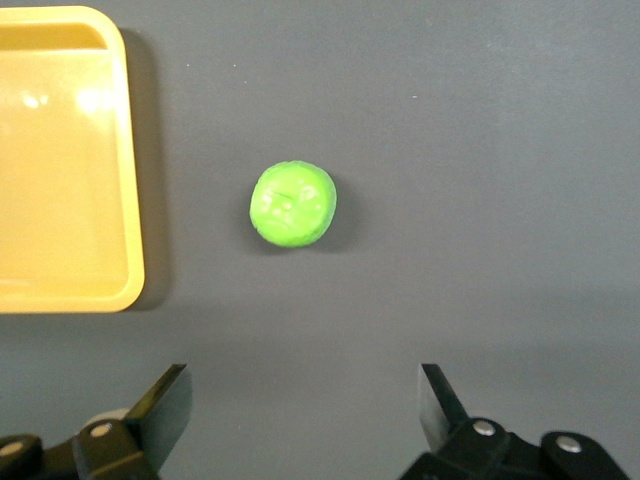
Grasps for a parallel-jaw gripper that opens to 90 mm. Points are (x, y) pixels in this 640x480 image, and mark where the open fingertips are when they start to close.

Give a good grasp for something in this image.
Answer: [[273, 154], [316, 252]]

